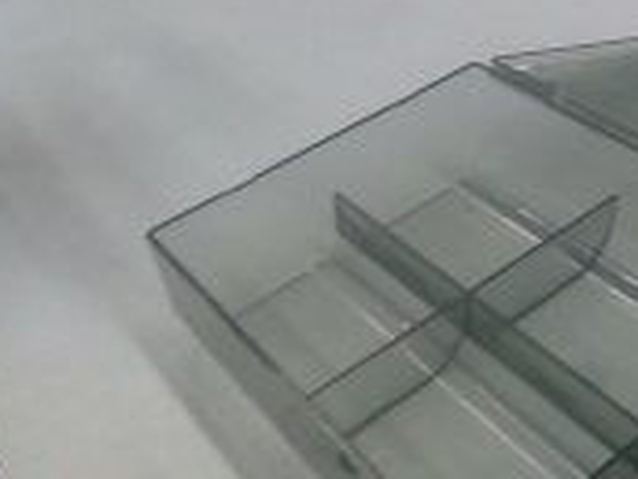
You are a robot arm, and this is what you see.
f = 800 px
**what depth is the point at (499, 329) at
No need to be exact.**
about 0.21 m

**what depth is the point at (182, 414) at
No need to be exact.**
about 0.23 m

**what depth is the box located at (536, 396) at
No need to be exact.**
about 0.21 m

**what depth is the point at (584, 311) at
No need to be exact.**
about 0.24 m

**what depth is the point at (518, 311) at
No need to be exact.**
about 0.23 m

